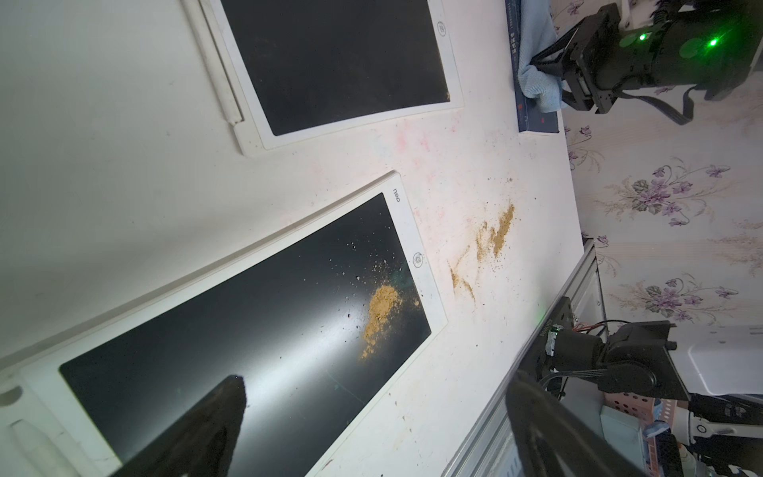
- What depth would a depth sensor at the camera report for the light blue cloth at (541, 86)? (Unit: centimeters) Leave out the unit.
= 37.8
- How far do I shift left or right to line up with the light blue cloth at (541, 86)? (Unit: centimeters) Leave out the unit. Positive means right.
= 23.4
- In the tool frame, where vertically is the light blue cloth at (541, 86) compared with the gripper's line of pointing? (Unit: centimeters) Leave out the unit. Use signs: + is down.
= -9.3
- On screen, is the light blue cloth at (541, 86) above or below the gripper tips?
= above
